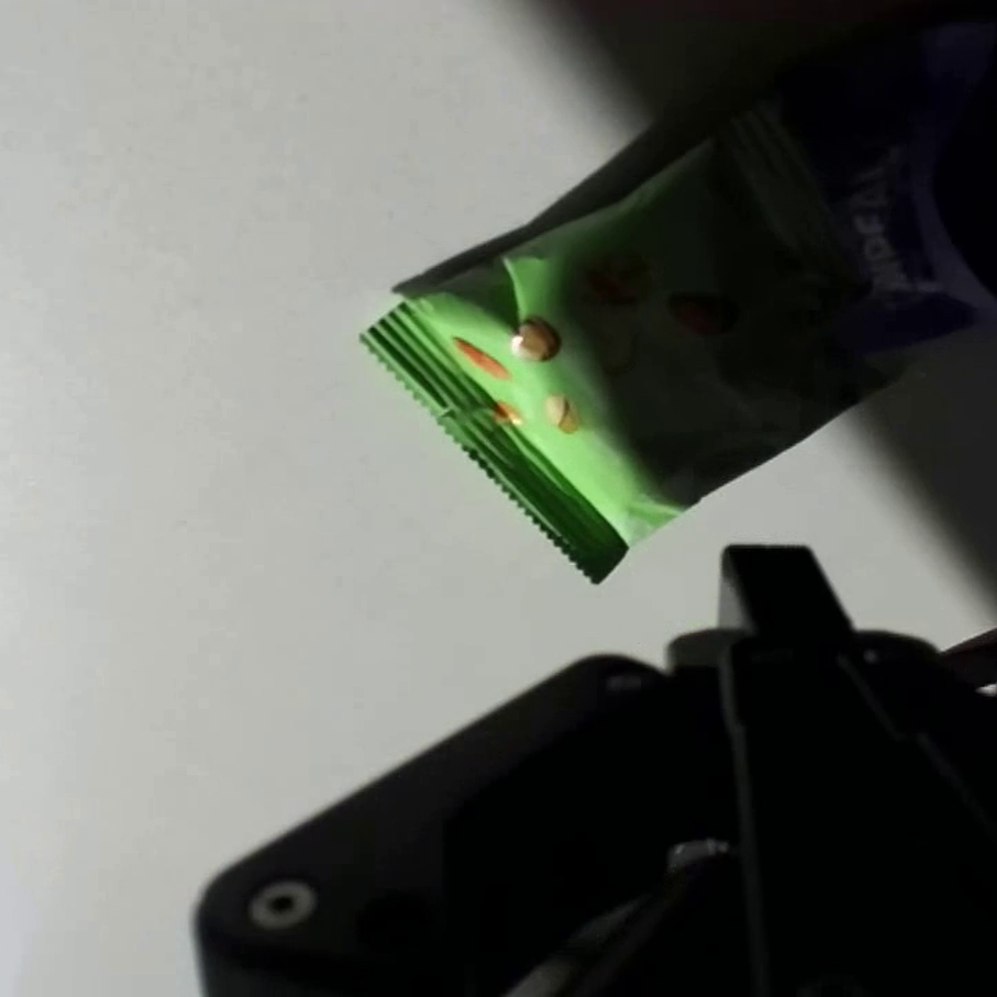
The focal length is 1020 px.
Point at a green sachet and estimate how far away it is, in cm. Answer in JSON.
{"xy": [621, 362], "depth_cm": 21.6}
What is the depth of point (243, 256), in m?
0.21
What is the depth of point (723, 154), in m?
0.19
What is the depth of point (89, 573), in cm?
28.3
